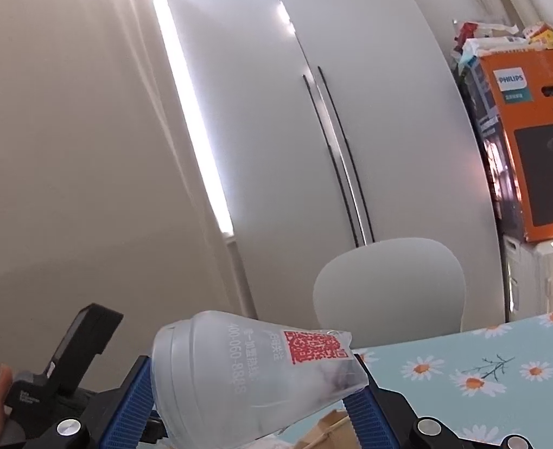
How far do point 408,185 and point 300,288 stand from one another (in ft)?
1.849

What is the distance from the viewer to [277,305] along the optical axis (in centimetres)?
131.7

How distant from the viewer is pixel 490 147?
0.913m

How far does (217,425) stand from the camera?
0.309 ft

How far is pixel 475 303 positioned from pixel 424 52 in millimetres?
924

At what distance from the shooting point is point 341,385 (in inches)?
3.59

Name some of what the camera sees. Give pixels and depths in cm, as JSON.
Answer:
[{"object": "frosted plastic cup", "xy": [252, 382], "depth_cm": 9.3}]

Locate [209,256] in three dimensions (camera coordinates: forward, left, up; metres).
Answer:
(0.894, 0.182, -0.086)

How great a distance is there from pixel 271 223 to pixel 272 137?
1.085 ft

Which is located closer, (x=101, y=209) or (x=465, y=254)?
(x=101, y=209)

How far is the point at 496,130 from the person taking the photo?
2.647ft

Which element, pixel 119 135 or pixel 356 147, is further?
pixel 356 147

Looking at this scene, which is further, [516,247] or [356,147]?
[356,147]

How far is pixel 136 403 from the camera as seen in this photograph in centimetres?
8.6

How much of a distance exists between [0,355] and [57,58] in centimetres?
64.4

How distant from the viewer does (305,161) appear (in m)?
1.212

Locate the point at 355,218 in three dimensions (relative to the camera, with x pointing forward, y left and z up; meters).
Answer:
(1.167, -0.280, 0.025)

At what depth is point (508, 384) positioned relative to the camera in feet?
0.831
